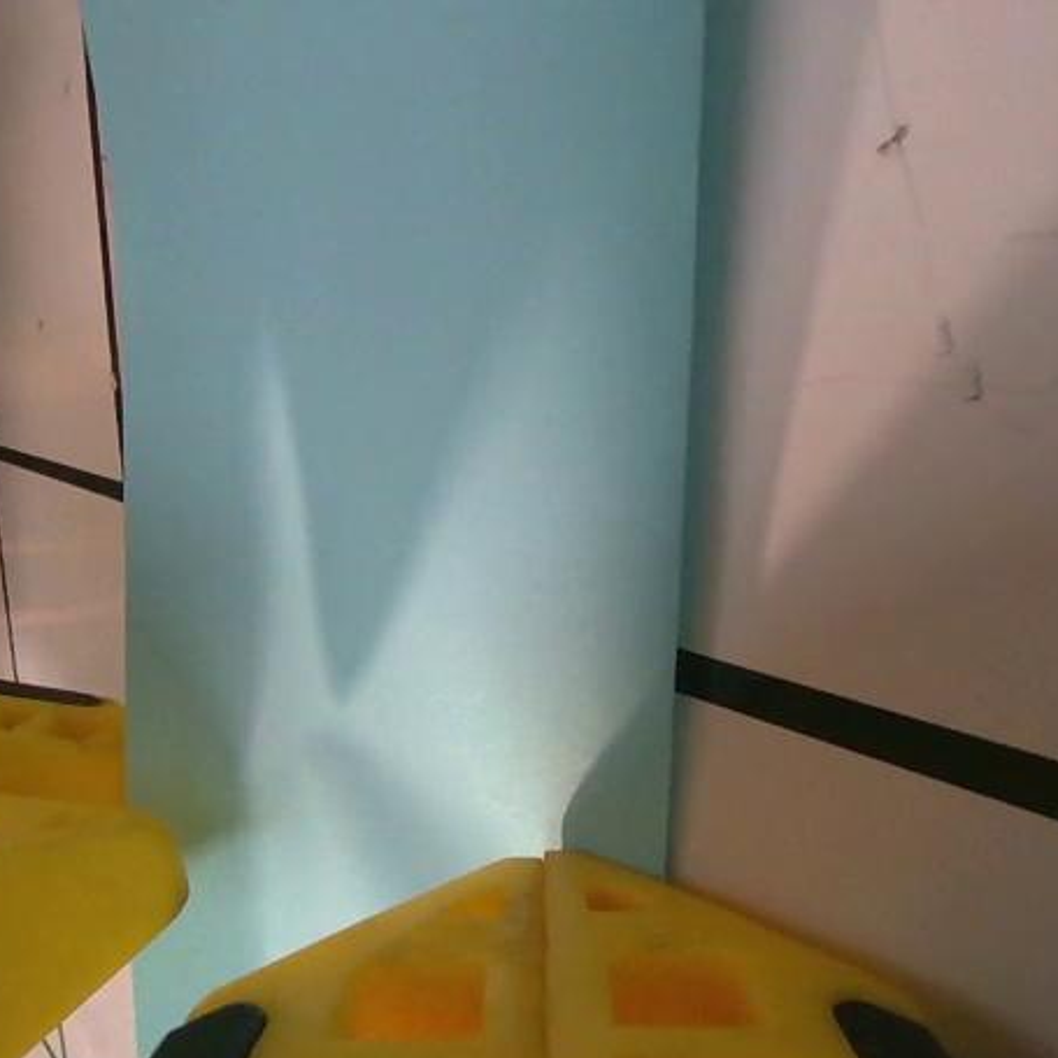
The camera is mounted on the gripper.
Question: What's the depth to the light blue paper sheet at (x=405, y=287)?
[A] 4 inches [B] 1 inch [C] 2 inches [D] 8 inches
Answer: A

